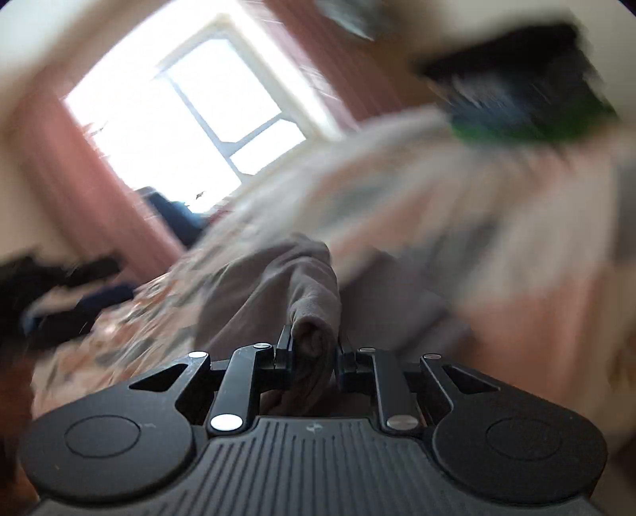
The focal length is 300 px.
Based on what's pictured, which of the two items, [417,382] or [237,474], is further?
[417,382]

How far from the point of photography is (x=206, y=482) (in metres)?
0.039

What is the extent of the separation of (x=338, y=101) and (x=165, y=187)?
5.958 feet

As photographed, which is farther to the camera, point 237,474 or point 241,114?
point 241,114

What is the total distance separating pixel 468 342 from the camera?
17.3cm

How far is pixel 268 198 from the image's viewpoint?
1315mm

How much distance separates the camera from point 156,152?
2525mm

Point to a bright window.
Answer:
[191, 111]

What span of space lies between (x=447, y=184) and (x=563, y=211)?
0.607 ft

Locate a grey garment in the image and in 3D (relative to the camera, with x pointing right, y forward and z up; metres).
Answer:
(278, 285), at (-0.022, 0.171, -0.010)

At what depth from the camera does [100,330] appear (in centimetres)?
96.7

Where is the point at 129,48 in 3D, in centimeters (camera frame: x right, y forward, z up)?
(-194.4, 196.8, 230.3)

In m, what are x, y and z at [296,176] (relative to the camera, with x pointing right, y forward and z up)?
(-0.090, 1.312, 0.420)

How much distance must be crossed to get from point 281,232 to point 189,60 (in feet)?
9.350

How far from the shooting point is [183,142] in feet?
8.456

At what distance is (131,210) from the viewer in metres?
1.865

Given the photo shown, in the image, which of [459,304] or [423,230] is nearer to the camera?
[459,304]

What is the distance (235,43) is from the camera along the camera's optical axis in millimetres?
2263

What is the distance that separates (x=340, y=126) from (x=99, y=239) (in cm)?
212.7
